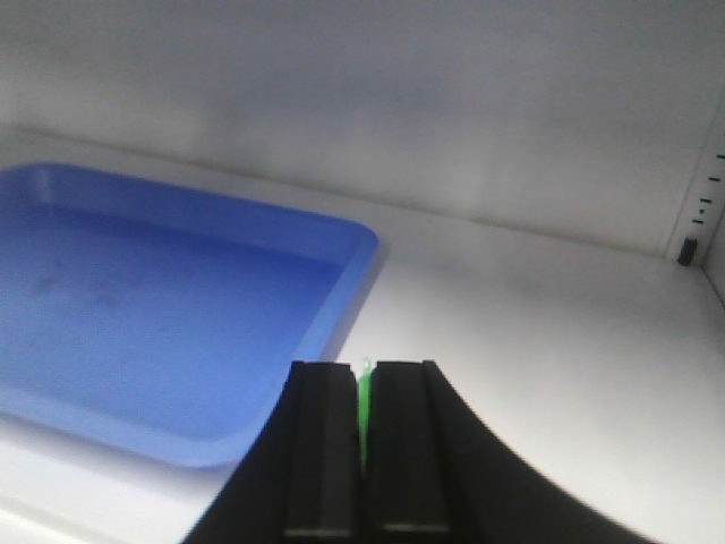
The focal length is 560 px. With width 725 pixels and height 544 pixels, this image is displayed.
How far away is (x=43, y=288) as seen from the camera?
0.377 m

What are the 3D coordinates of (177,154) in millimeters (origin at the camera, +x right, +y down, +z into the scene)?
(-211, -112, 643)

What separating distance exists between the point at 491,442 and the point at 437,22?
1.581ft

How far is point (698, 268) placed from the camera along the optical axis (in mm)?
507

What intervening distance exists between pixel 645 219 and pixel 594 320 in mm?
160

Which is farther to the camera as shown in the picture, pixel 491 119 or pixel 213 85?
pixel 213 85

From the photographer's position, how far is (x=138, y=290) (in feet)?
1.261

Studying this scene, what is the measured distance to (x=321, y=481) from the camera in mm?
79

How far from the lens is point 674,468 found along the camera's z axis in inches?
11.40

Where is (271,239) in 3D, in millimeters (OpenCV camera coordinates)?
(-74, -11, 456)

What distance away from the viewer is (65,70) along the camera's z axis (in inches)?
25.18

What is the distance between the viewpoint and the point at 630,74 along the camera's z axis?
1.557 ft

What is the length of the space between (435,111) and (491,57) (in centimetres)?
6.9

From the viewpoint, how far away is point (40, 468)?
0.250 metres

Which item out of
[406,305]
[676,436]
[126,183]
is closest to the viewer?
[676,436]

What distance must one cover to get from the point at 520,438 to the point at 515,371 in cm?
5.8

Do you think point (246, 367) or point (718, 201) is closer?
point (246, 367)
